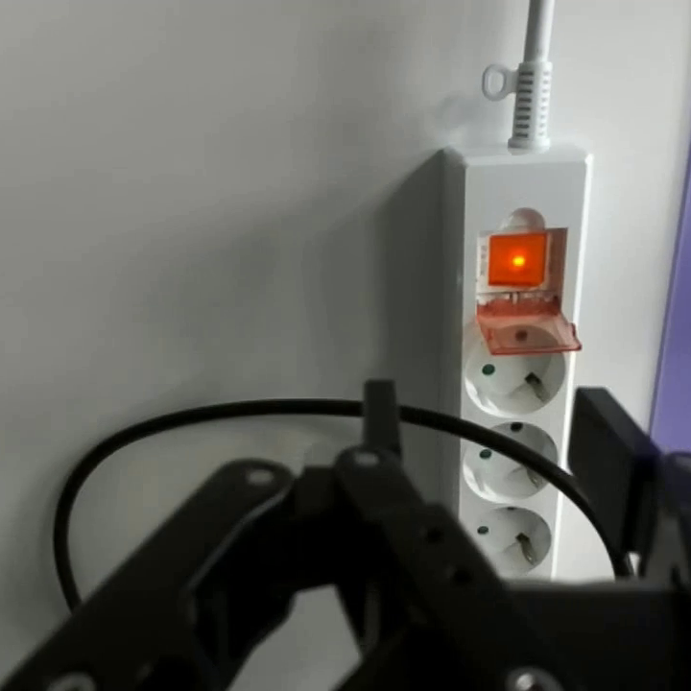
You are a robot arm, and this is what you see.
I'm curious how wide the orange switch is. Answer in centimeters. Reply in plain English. About 2.1 centimeters, judging by the image.
